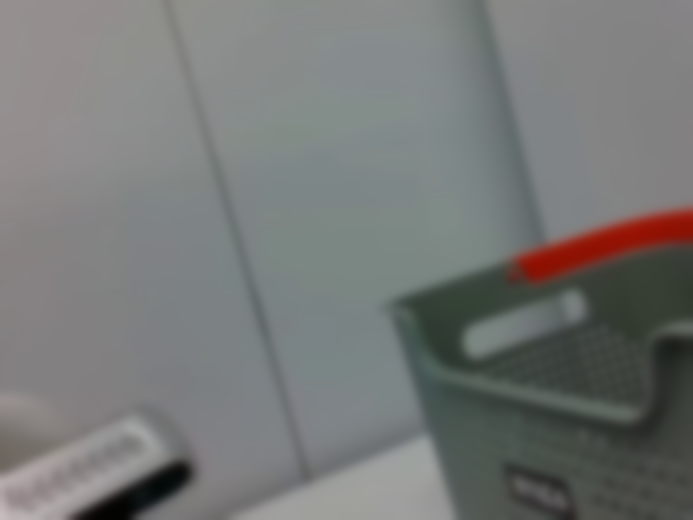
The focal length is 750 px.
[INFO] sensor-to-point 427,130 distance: 88.5 cm
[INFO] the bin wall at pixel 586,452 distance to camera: 33.1 cm
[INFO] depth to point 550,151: 84.5 cm
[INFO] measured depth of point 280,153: 83.2 cm
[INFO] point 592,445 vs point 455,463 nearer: Point 592,445
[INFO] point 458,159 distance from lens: 89.8 cm
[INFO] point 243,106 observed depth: 81.7 cm
